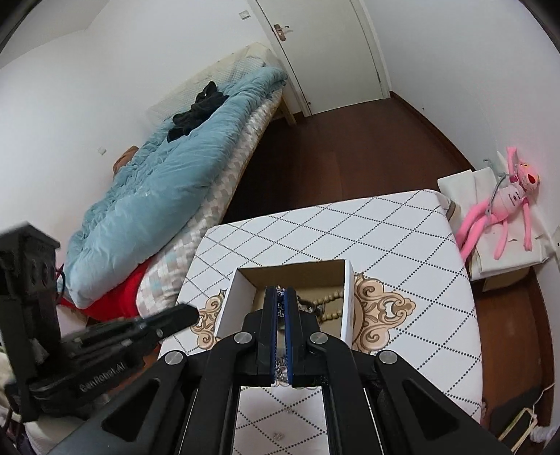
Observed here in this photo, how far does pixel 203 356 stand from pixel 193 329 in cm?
37.4

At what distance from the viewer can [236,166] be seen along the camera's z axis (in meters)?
0.839

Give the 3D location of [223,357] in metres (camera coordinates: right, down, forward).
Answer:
(-0.018, 0.042, 0.062)

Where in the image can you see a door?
(325,44)

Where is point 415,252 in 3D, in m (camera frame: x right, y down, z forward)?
(0.215, 0.038, 0.306)

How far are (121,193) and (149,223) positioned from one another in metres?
0.959

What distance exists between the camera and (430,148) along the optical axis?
3.539 ft

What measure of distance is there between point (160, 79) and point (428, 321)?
2.713m

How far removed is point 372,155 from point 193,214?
3.616ft

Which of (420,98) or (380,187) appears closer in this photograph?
(380,187)

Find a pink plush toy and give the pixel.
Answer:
[506,203]

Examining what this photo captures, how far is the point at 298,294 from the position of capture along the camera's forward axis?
13.61 inches

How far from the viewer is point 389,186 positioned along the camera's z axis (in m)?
1.025

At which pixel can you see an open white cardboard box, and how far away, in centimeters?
(349, 298), 24.2 centimeters

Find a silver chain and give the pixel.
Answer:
[280,309]

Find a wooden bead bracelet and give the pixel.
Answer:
(328,300)

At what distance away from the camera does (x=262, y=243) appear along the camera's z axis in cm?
46.0

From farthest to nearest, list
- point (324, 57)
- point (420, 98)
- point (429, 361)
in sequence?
point (324, 57) → point (420, 98) → point (429, 361)

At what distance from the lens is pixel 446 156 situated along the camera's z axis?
3.232 ft

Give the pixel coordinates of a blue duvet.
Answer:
[165, 185]

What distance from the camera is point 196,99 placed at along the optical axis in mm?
1520

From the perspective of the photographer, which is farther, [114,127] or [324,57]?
[114,127]

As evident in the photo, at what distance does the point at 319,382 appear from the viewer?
6.1 centimetres
